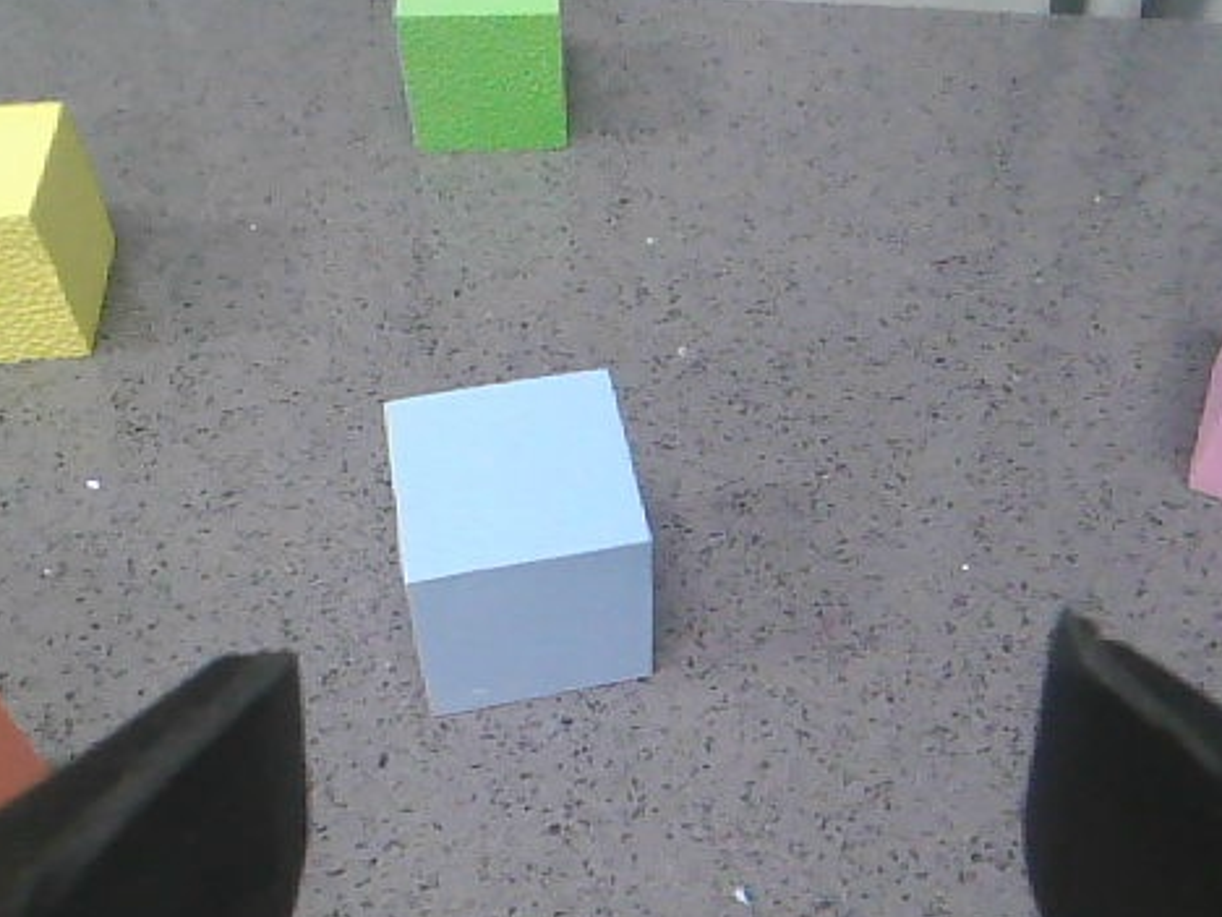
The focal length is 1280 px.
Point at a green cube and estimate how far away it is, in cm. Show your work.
Location: (479, 6)
Edges: (401, 45), (560, 39)
Apparent size = sqrt((560 - 401)^2 + (45 - 39)^2) = 159 px
True size ≈ 5.9 cm
Distance = focal length * true size / apparent size = 1280 * 5.9 / 159 = 47.5 cm
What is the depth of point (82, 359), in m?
0.43
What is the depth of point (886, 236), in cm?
48.3
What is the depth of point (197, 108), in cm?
53.8
